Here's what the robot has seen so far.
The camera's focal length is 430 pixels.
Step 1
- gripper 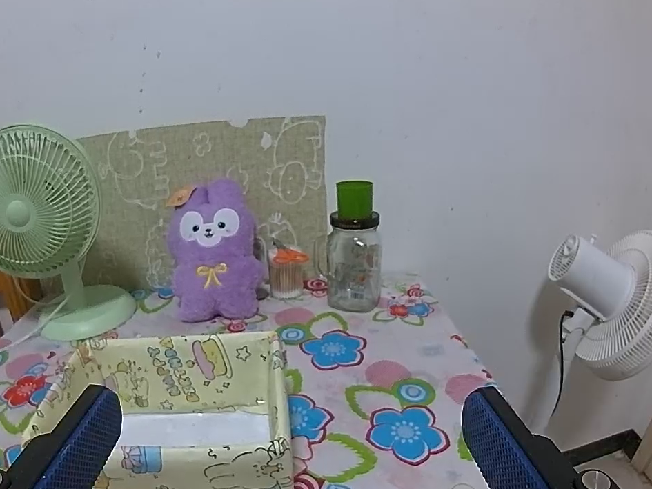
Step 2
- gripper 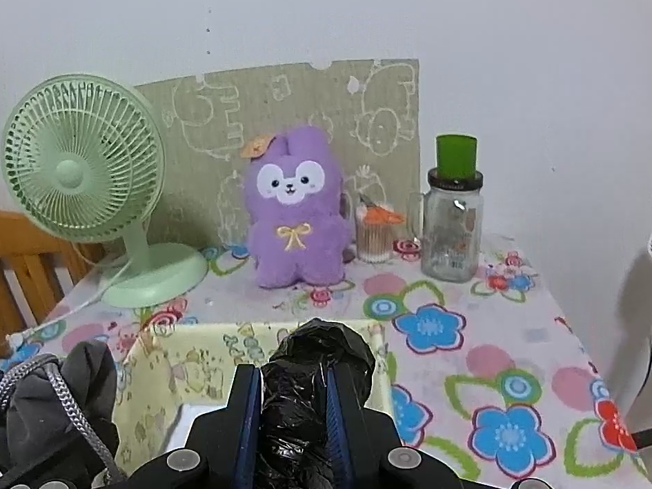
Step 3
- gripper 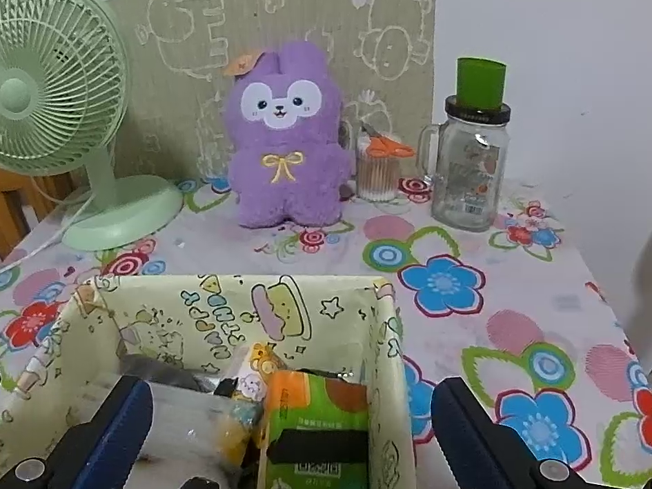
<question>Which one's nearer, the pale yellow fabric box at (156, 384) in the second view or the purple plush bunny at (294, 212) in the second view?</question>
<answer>The pale yellow fabric box</answer>
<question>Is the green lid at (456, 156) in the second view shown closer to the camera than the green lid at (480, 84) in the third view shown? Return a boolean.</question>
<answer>False</answer>
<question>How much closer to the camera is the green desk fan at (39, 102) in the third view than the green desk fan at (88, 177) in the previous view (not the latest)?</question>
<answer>4.2 inches</answer>
